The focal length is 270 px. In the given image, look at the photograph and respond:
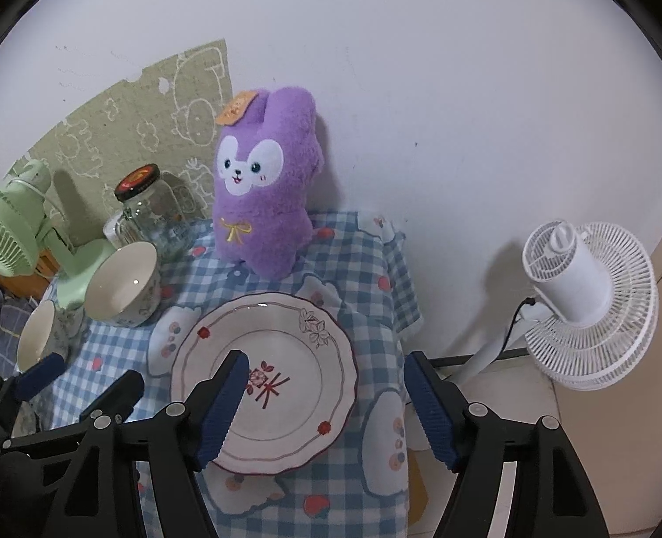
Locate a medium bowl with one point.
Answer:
(38, 335)

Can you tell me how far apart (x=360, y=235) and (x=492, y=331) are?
61.9 centimetres

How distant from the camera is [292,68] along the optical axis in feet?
0.820

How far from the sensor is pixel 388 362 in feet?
0.800

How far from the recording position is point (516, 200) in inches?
14.61

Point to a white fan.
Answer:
[587, 300]

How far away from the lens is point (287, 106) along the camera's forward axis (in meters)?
0.240

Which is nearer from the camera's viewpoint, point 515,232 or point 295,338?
point 295,338

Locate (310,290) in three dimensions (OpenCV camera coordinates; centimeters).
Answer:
(-2.3, 2.4, 30.5)

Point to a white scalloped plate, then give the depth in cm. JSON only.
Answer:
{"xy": [284, 335], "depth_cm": 26.7}

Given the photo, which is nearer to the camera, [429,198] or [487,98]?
[487,98]

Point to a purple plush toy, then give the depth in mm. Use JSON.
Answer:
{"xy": [262, 191], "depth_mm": 261}

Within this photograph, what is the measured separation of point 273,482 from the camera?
176 mm

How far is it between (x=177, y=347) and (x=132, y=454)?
0.789 feet

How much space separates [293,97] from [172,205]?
217 mm

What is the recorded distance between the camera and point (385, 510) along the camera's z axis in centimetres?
15.3

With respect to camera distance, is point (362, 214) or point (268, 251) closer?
point (268, 251)

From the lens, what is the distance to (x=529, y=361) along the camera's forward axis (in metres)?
0.895

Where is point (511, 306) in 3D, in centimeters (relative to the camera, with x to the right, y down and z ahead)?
(49.2, 9.3, 61.1)

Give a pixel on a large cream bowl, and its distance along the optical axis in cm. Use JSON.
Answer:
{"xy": [124, 283], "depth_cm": 29.4}

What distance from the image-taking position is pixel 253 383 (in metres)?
0.236

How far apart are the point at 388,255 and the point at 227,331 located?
0.259 meters
